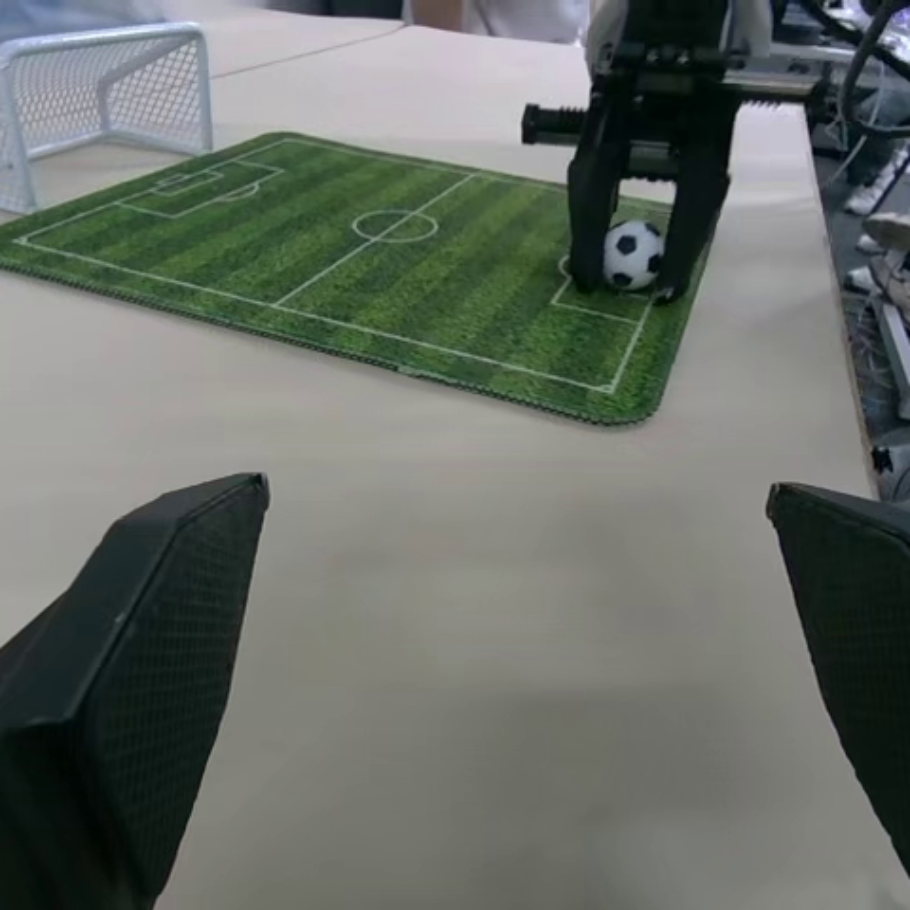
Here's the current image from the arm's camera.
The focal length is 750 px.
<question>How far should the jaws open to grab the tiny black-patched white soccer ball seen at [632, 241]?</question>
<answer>0.019 meters</answer>
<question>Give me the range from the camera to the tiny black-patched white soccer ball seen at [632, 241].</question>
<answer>0.246 meters</answer>
